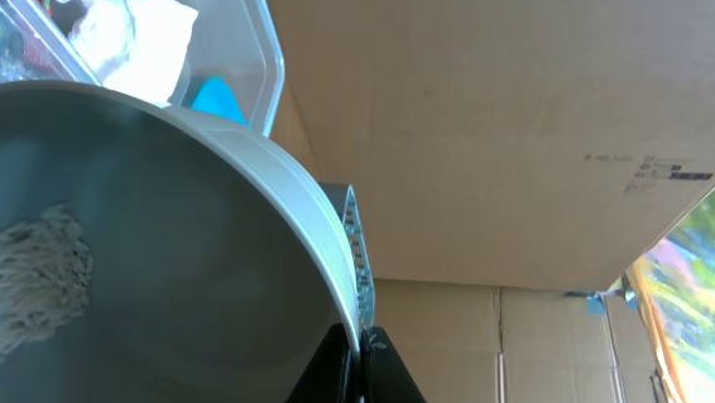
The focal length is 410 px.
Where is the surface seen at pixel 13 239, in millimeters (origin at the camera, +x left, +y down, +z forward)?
(96, 11, 113)

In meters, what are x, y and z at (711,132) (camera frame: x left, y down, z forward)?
(-0.576, -0.113, 0.657)

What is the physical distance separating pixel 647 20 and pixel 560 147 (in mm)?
246

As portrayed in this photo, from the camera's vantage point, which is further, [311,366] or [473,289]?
[473,289]

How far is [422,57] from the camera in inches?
24.34

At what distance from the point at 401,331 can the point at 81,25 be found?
1.158m

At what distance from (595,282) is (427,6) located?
936mm

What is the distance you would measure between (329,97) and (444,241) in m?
0.517

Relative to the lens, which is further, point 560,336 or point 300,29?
point 560,336

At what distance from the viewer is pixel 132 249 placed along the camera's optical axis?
5.41 inches

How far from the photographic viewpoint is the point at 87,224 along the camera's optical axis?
5.08 inches

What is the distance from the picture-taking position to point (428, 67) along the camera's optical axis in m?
0.631

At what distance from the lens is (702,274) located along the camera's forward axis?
1221 mm

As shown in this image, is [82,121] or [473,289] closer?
[82,121]

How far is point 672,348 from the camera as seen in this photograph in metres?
1.133

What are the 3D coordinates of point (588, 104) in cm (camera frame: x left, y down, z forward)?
(-36.7, -15.5, 64.6)

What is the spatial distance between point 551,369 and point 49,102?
1.310 metres

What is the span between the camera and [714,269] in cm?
122.5

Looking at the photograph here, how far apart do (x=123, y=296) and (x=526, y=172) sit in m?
0.779

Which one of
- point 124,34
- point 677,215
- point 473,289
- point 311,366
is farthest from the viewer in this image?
point 473,289

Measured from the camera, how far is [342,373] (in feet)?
0.231

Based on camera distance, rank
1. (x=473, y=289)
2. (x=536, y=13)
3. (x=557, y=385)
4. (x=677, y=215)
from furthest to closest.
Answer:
(x=473, y=289)
(x=557, y=385)
(x=677, y=215)
(x=536, y=13)

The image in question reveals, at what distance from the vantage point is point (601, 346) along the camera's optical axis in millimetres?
1155
